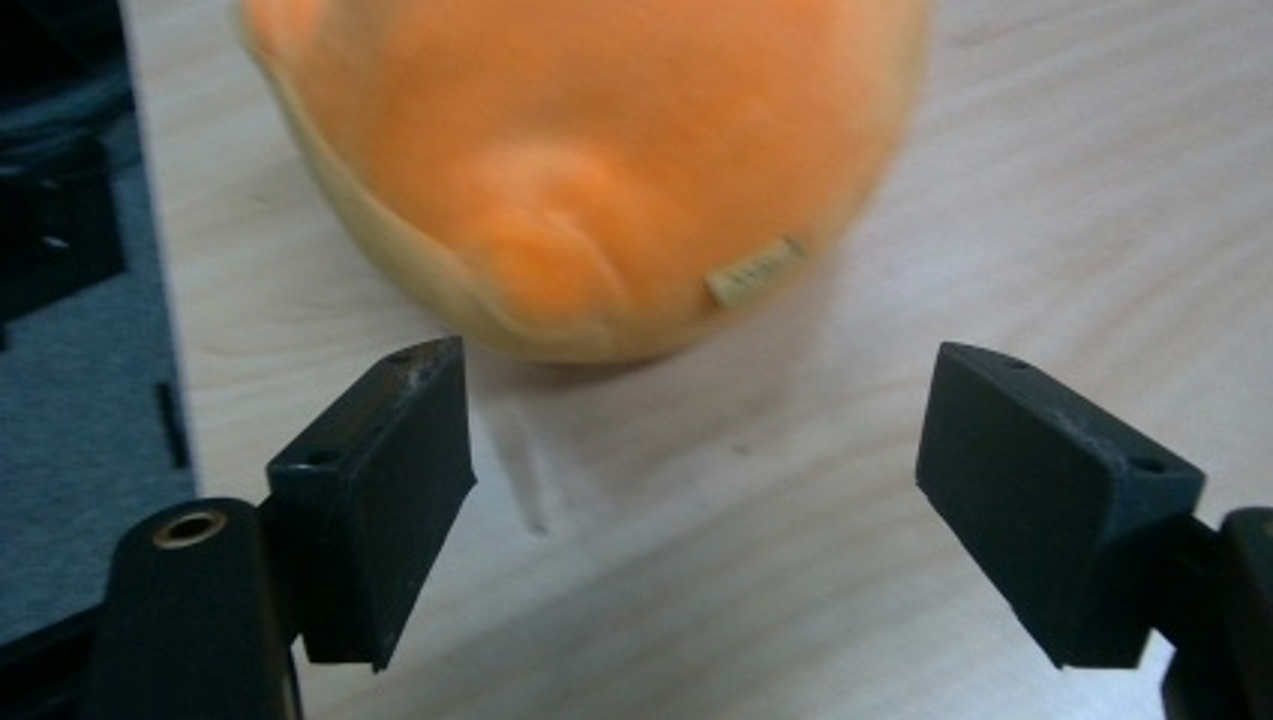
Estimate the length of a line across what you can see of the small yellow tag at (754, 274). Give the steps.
True size ≈ 2.1 cm
Edge pixels: (714, 295), (799, 251)
Size in the image = sqrt((799 - 714)^2 + (295 - 251)^2) = 96 px
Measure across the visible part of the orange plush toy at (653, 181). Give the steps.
True size ≈ 11.9 cm
Edge pixels: (319, 181), (878, 181)
Size in the image = 878 - 319 = 559 px
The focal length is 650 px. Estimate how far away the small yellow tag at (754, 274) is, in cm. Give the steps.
Distance from the camera = focal length * true size / size in the image = 650 * 2.1 / 96 = 14.2 cm
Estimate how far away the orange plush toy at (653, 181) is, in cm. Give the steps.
Distance from the camera = focal length * true size / size in the image = 650 * 11.9 / 559 = 13.8 cm
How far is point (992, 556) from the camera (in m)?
0.09
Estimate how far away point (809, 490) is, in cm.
16.1
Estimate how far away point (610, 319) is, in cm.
13.6
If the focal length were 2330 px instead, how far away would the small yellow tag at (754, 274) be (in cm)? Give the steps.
Distance from the camera = focal length * true size / size in the image = 2330 * 2.1 / 96 = 51.0 cm
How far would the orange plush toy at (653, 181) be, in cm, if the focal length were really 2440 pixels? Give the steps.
Distance from the camera = focal length * true size / size in the image = 2440 * 11.9 / 559 = 51.9 cm
